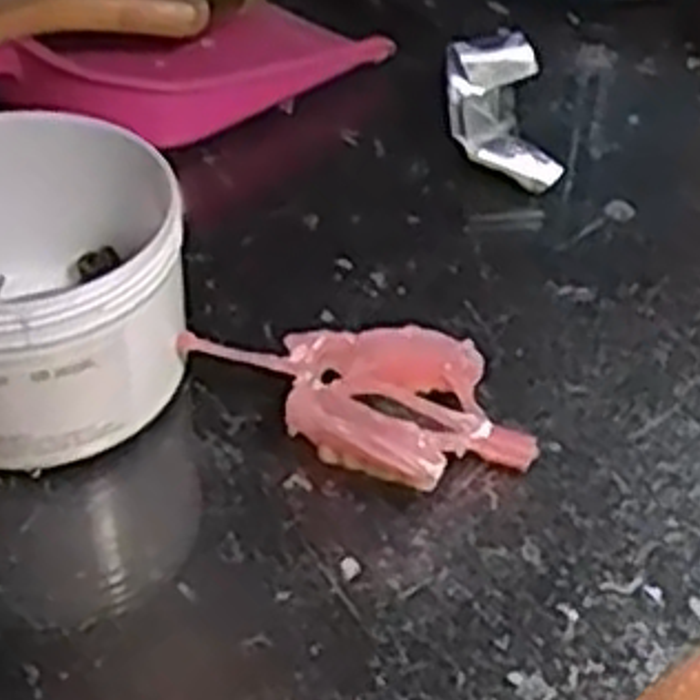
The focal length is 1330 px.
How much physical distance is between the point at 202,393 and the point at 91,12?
177 millimetres

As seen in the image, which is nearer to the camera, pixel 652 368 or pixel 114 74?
pixel 652 368

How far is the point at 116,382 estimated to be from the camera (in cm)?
35.5

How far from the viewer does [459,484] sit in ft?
1.18

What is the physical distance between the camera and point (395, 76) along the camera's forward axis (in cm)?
52.0

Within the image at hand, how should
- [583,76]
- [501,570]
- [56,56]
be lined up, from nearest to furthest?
1. [501,570]
2. [56,56]
3. [583,76]

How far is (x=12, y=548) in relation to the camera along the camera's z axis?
1.133 ft

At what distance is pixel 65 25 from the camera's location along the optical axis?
488 millimetres

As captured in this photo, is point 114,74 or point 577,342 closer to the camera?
point 577,342

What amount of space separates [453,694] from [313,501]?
0.07 meters

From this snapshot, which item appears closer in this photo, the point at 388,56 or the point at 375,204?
the point at 375,204

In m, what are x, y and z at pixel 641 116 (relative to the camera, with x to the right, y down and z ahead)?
(0.112, -0.090, 0.518)

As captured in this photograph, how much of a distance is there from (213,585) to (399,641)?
0.05 m

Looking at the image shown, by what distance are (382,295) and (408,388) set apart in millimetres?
55

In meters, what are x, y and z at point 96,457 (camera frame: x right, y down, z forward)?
(-0.071, 0.030, 0.369)

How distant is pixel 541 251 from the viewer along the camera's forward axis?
44.6 cm

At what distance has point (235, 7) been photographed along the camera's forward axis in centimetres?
53.4

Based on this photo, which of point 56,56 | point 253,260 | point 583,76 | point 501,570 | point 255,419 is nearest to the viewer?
point 501,570

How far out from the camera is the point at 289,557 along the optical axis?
0.34 m

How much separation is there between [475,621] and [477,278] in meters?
0.14

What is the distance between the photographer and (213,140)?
1.615 ft

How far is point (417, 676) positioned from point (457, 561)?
3.7 centimetres

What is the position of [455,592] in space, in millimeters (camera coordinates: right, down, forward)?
(27, 61, 337)
